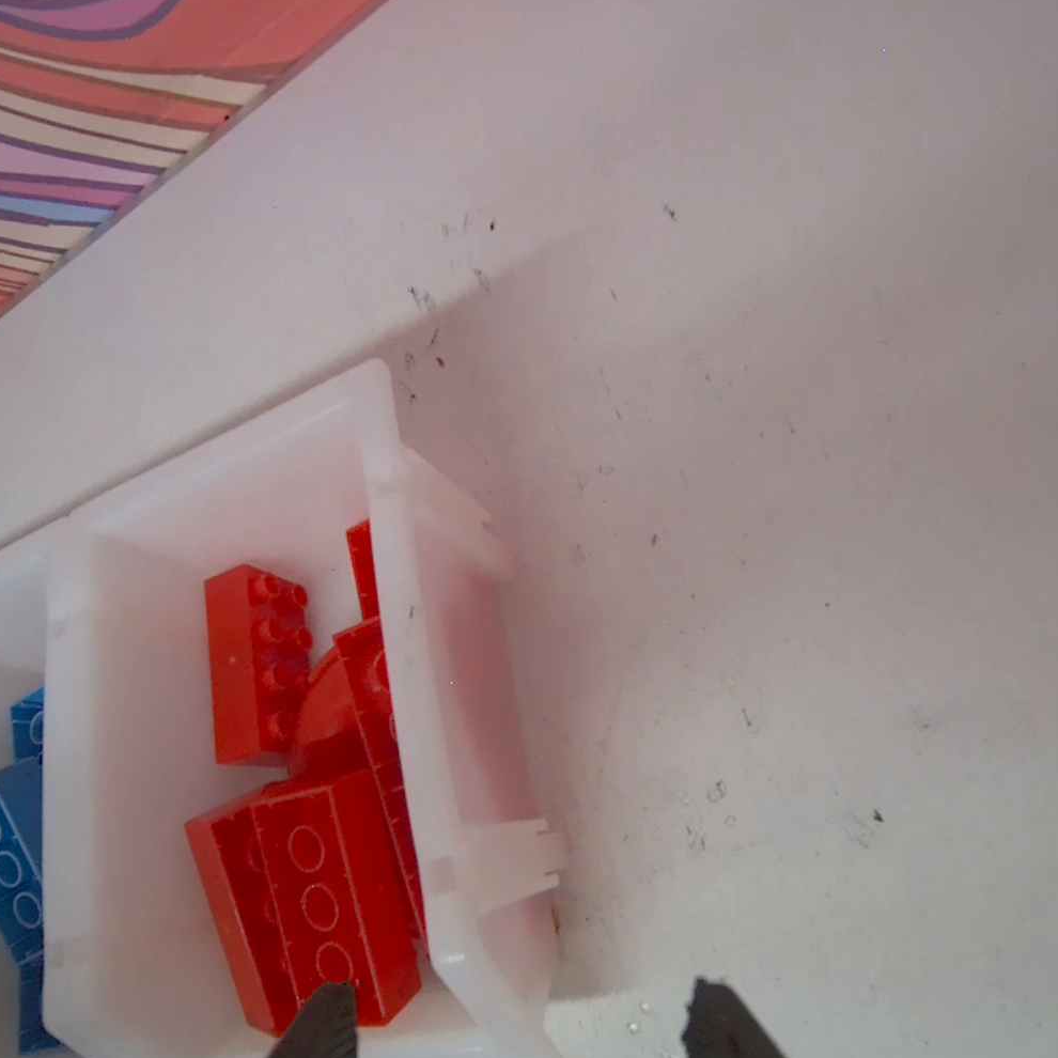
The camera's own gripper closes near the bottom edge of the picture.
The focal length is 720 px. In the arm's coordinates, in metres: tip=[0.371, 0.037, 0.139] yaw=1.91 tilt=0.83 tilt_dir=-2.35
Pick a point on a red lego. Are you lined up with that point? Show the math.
Red lego: at (263, 642)
Going straight down, the gripper lands at: (693, 912)
Offset right in the picture ≈ -0.138 m
Offset up in the picture ≈ 0.081 m
Picture right, in the arm's axes = (cos(yaw), sin(yaw)) = (cos(1.91), sin(1.91)) = (-0.333, 0.943)
Picture up, in the arm's axes = (-sin(yaw), cos(yaw)) = (-0.943, -0.333)
Move = offset right × picture right + offset up × picture up = -0.138 × (-0.333, 0.943) + 0.081 × (-0.943, -0.333) = (-0.030, -0.157) m
Target = tip + move = (0.371, 0.037) + (-0.030, -0.157) = (0.341, -0.120) m
Distance to move = √((-0.030)² + (-0.157)²) = 0.160 m
Lined up (within 0.02 m)? 0.160 ≥ 0.02, so no
